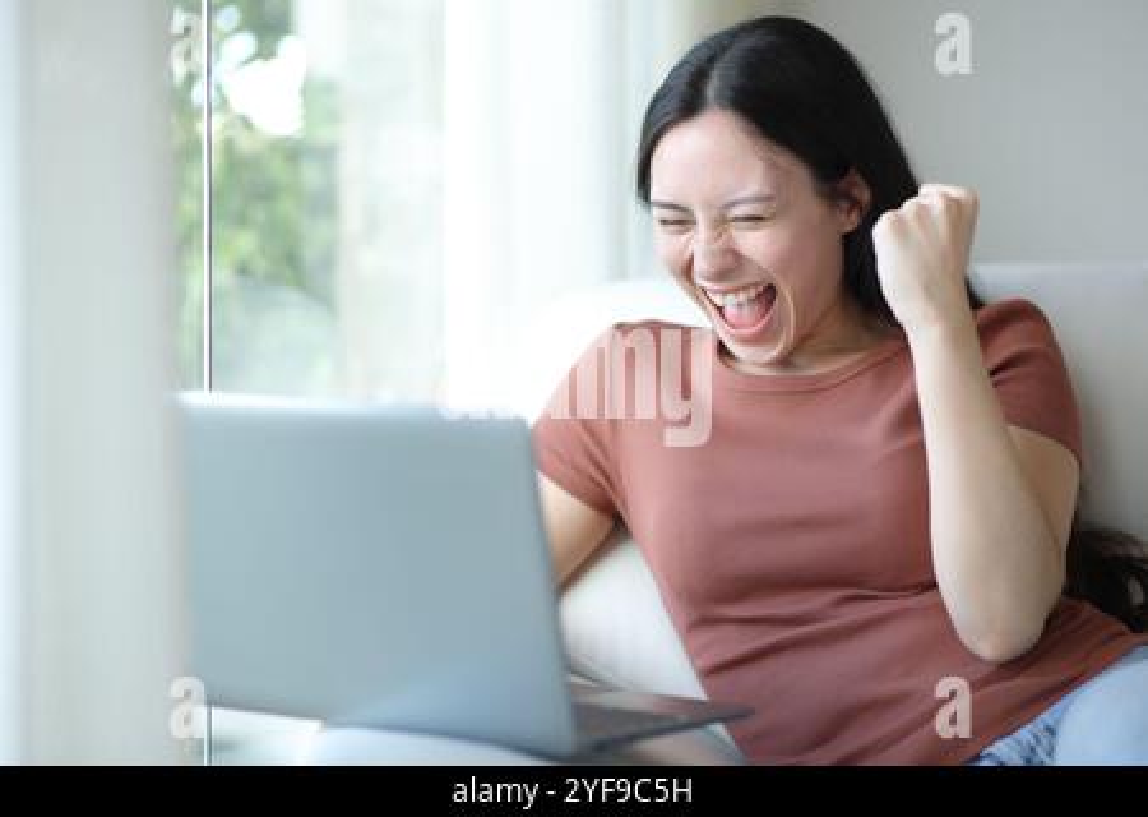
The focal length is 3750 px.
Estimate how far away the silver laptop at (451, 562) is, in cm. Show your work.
Opposite edges: (192, 647), (738, 712)
Physical size ≈ 38.1 cm
Size in pixels = sqrt((738 - 192)^2 + (712 - 647)^2) = 550 px
Depth = focal length * physical size / size in pixels = 3750 * 38.1 / 550 = 259.8 cm
